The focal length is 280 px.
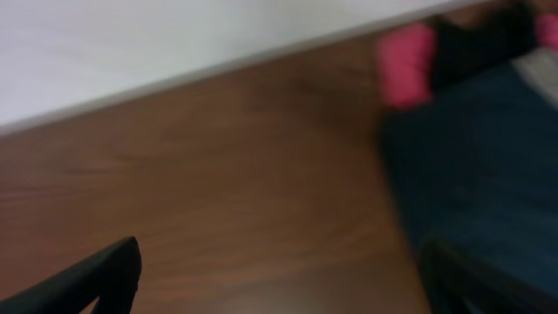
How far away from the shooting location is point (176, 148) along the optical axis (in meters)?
0.45

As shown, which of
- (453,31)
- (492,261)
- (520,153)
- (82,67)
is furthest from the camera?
(453,31)

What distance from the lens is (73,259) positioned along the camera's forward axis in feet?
1.34

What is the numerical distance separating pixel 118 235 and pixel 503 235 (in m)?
0.50

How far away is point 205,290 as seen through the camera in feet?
1.23

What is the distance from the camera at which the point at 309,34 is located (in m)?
0.46

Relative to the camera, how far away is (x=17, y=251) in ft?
1.39

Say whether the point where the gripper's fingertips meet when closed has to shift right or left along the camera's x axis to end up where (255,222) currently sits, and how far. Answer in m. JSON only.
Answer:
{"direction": "left", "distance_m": 0.030}

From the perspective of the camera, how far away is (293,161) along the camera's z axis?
1.368ft

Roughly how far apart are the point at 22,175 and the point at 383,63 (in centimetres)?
61.4

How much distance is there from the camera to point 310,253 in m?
0.38

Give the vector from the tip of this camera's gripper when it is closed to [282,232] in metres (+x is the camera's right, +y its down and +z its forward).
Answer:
(0.008, 0.070, 0.293)

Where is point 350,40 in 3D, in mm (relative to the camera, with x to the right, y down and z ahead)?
(124, -192, 470)

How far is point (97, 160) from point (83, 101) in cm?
9.9

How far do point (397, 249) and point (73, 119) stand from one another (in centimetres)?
55.3

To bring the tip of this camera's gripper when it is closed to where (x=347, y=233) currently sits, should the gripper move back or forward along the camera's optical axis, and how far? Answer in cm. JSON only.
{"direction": "forward", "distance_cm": 28.2}

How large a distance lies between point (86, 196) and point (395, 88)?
19.65 inches

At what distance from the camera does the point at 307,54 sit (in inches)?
18.54

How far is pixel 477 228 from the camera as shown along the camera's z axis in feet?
1.09

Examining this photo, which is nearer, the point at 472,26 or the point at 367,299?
the point at 367,299

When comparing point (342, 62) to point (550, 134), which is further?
point (342, 62)

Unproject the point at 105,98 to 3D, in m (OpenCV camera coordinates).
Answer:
(-0.283, -0.095, 0.463)

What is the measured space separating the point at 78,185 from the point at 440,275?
1.685 feet

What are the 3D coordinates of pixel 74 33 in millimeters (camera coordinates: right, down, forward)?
(-245, -148, 340)

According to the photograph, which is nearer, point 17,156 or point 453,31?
point 453,31

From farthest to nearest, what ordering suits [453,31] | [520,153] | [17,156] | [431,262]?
[17,156] → [453,31] → [520,153] → [431,262]

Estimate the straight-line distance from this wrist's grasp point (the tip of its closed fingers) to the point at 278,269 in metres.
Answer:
0.30
